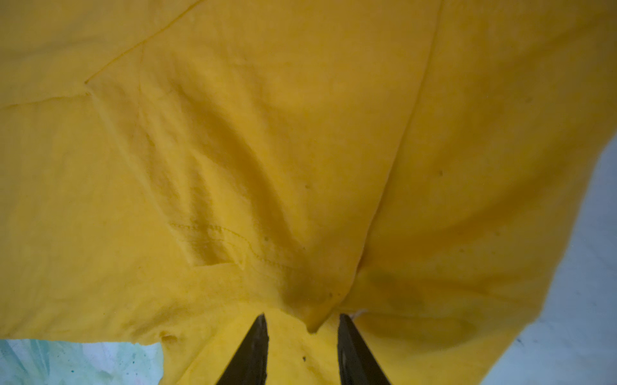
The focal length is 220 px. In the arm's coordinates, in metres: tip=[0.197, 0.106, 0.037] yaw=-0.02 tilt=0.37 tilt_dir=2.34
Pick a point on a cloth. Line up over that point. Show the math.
Cloth: pixel (300, 162)
Going straight down, the gripper lands at: (307, 304)
Error right in the image ≈ -0.005 m
Error up in the image ≈ 0.066 m
Image right, in the arm's axes = (cos(yaw), sin(yaw)) = (cos(-0.02), sin(-0.02)) = (1.000, -0.020)
Image up, in the arm's axes = (-sin(yaw), cos(yaw)) = (0.020, 1.000)
Move = error right * image right + error up * image up = -0.005 * (1.000, -0.020) + 0.066 * (0.020, 1.000) = (-0.004, 0.066) m
Target = tip + move = (0.197, 0.106) + (-0.004, 0.066) = (0.193, 0.172) m
Length of the move = sqrt((-0.004)^2 + 0.066^2) = 0.066 m
Lined up to begin with (within 0.02 m)? 0.066 >= 0.02, so no
